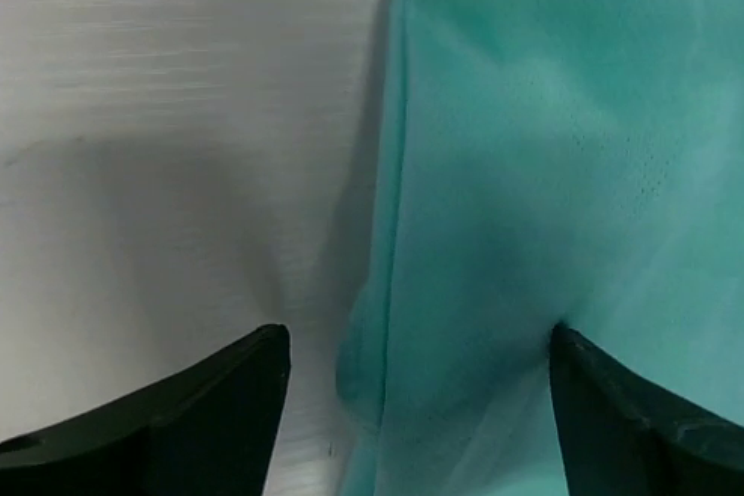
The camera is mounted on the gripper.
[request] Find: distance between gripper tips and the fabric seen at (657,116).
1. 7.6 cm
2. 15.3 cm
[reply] 1
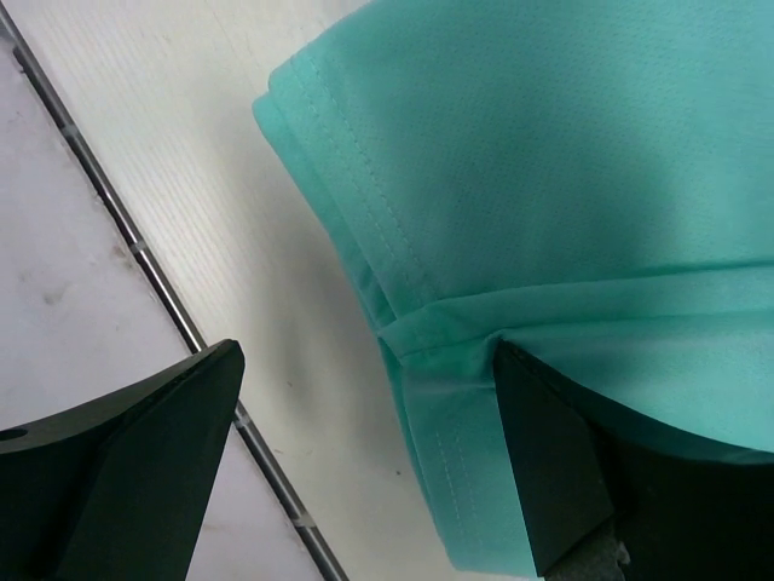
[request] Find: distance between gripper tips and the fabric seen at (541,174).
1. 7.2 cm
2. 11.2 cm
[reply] 1
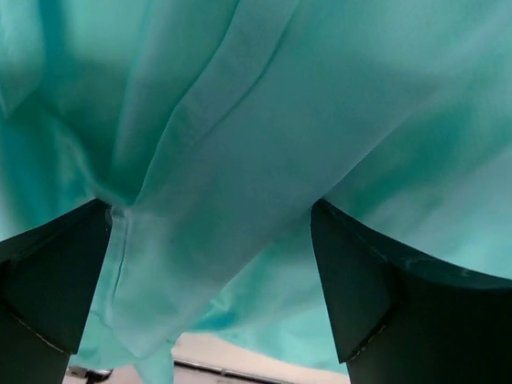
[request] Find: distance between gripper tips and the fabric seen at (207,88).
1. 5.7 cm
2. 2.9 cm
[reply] 1
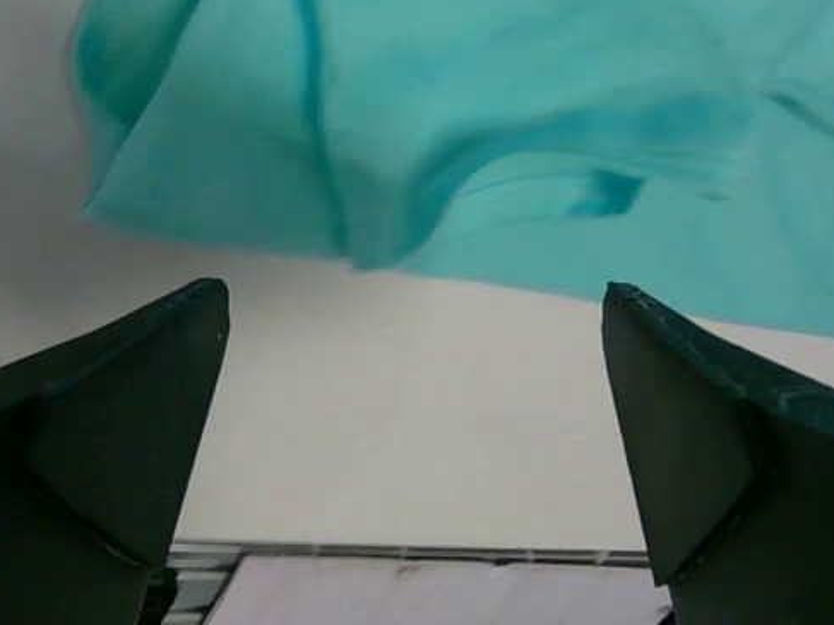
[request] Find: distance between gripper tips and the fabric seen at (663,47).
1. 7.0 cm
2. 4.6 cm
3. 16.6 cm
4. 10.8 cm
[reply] 3
